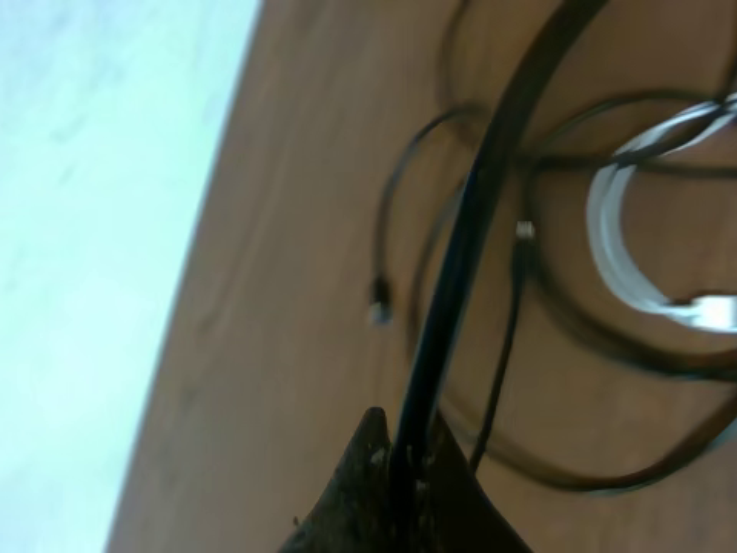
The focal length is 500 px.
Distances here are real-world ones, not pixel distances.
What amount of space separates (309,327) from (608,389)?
0.793ft

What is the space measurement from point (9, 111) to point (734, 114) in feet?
1.653

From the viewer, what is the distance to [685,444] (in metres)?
0.224

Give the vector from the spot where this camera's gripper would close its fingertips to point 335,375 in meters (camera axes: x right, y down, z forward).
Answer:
(-0.029, 0.043, 0.296)

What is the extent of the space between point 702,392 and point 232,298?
0.407 meters

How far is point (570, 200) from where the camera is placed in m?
0.275

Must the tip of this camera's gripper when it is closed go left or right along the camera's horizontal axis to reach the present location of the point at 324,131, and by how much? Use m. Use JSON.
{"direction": "left", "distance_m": 0.041}

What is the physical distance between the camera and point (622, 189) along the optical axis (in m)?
0.256

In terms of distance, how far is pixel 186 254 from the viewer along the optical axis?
0.551 metres

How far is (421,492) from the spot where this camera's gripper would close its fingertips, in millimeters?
32

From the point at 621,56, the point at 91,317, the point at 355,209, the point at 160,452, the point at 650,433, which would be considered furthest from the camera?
the point at 160,452

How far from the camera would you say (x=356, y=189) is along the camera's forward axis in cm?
39.8

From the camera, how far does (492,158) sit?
12.32 inches

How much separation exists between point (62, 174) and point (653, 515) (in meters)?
0.508

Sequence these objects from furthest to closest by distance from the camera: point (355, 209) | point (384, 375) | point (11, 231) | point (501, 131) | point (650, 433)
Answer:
point (11, 231), point (355, 209), point (384, 375), point (501, 131), point (650, 433)

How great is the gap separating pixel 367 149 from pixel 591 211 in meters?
0.189

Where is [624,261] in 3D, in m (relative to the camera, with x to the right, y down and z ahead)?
(0.132, -0.008, 0.252)

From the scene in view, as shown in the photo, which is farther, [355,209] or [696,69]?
[355,209]

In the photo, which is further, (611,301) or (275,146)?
(275,146)

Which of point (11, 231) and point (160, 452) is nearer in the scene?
point (11, 231)

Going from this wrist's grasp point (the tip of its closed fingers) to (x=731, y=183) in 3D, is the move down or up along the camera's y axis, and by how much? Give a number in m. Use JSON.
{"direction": "up", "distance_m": 0.078}

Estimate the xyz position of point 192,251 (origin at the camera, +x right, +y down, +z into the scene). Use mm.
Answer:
(-192, -28, 554)

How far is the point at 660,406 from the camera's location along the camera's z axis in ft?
0.766

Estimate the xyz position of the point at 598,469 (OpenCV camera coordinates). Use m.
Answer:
(0.118, 0.099, 0.250)

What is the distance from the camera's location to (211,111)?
1.682 feet

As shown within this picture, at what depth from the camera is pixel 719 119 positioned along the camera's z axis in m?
0.228

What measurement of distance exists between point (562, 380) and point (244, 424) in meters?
0.307
